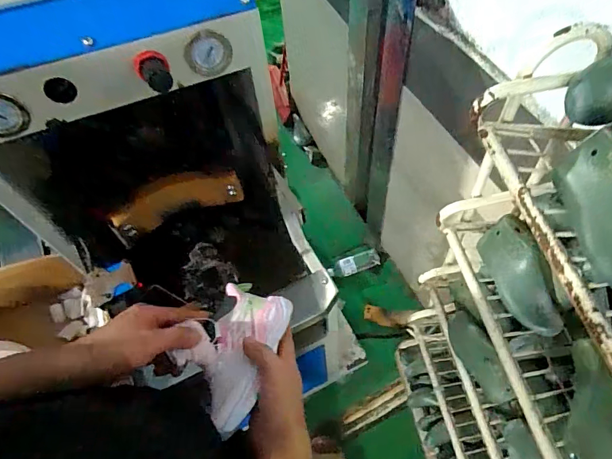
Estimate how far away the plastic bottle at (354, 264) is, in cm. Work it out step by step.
Opposite edges: (328, 270), (378, 254)
Actual size ≈ 21.5 cm
Size in the image = sqrt((378 - 328)^2 + (270 - 254)^2) = 52 px
Focal length ≈ 410 px
Depth = focal length * actual size / size in the image = 410 * 21.5 / 52 = 169.5 cm
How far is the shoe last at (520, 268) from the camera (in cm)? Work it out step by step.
Opposite edges: (496, 223), (553, 336)
Actual size ≈ 18.7 cm
Size in the image = sqrt((553 - 496)^2 + (336 - 223)^2) = 127 px
Depth = focal length * actual size / size in the image = 410 * 18.7 / 127 = 60.4 cm
